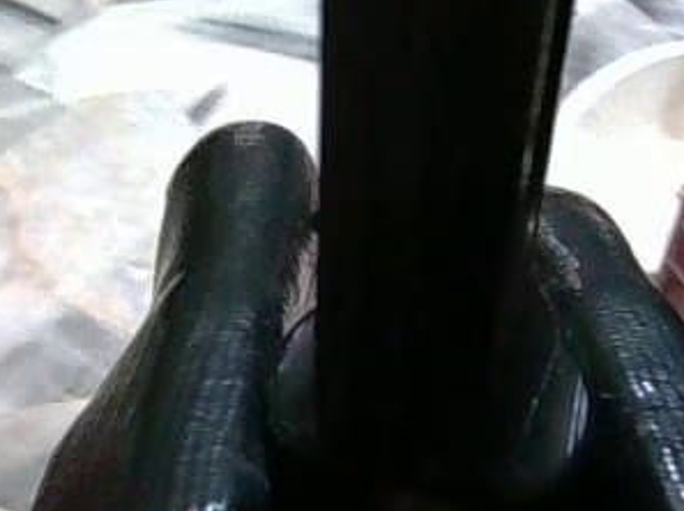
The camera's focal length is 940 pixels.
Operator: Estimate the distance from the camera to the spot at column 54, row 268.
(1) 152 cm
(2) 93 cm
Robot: (2)
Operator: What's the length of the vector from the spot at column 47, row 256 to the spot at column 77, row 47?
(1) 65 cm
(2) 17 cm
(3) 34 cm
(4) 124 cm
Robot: (3)
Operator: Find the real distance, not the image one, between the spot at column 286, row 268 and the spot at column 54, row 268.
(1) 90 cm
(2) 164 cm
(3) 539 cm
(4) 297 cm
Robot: (1)
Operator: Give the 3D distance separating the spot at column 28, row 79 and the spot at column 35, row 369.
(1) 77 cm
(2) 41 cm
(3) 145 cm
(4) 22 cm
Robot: (2)
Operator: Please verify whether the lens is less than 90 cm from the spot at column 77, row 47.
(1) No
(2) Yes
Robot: (1)
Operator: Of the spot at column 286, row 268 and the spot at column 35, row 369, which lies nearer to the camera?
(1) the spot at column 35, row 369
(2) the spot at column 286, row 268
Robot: (2)
